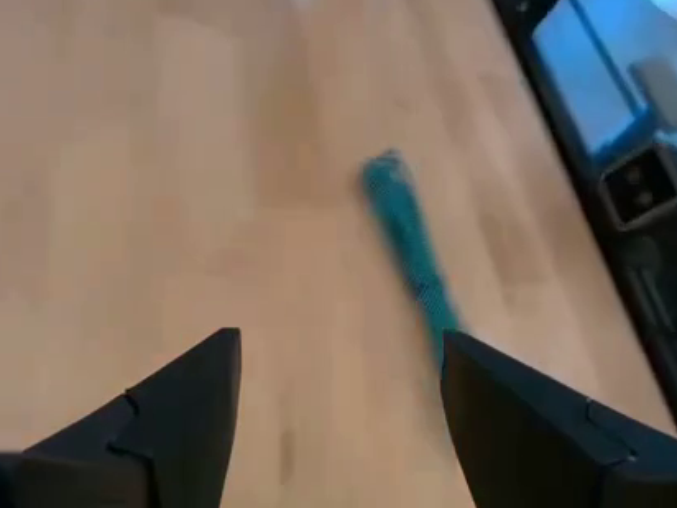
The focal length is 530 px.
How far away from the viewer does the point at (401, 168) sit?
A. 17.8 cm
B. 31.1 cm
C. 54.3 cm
B
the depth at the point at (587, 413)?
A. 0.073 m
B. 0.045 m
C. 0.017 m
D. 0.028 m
A
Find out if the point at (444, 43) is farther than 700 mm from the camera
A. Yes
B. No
B
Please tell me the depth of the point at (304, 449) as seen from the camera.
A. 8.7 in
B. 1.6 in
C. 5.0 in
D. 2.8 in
A
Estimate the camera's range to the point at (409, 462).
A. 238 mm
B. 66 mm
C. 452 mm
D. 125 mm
A
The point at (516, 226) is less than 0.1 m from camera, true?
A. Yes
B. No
B
